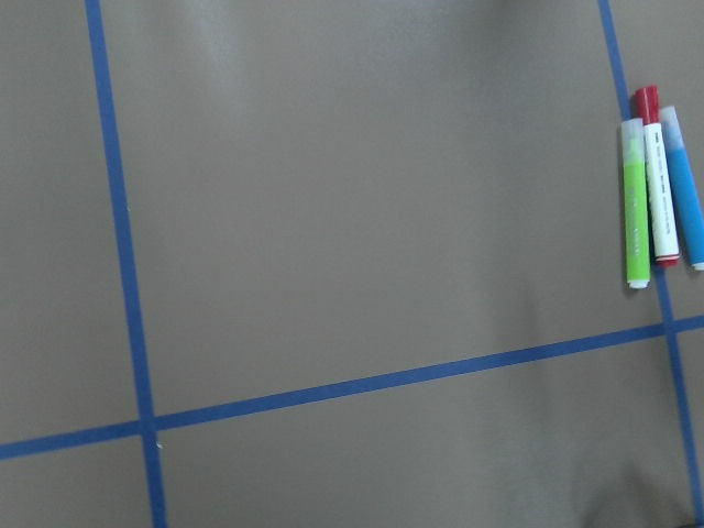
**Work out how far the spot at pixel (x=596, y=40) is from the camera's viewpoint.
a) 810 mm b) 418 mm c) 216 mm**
b

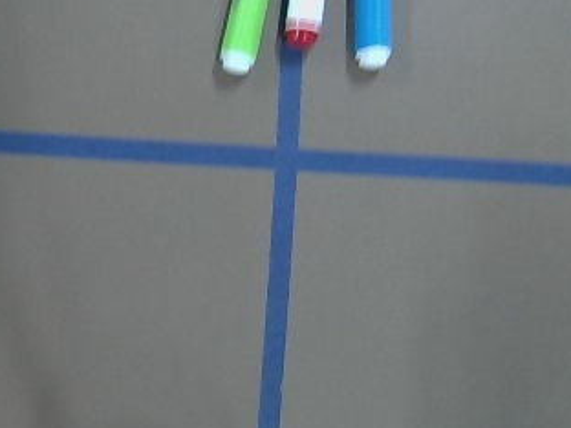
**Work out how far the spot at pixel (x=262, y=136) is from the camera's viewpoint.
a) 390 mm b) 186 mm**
a

